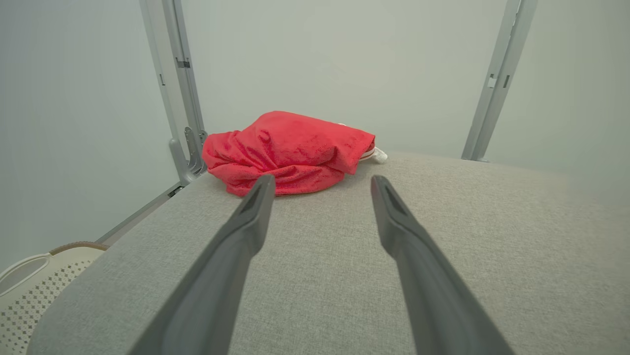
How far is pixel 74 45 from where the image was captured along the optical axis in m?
0.523

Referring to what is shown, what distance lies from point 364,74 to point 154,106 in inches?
26.76

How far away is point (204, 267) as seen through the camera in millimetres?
62

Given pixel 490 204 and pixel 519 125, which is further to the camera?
pixel 519 125

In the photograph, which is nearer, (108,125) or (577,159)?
(108,125)

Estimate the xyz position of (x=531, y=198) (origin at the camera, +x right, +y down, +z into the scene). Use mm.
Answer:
(319, 42, 344)

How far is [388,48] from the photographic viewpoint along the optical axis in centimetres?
69.6

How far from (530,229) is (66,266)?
0.886 m

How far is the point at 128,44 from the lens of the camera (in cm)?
64.9

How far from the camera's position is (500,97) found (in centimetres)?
68.9

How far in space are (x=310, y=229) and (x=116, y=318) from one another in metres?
0.206

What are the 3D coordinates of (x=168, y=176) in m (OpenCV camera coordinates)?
(-0.531, 0.022, 0.867)

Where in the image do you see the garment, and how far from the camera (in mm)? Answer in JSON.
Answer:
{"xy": [287, 150], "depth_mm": 330}

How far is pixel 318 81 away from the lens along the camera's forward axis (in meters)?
0.788

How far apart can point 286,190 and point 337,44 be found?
0.572 m

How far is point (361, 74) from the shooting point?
746mm

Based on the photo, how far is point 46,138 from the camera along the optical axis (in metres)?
0.498

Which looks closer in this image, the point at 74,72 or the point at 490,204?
the point at 490,204

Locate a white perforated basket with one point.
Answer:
(30,291)
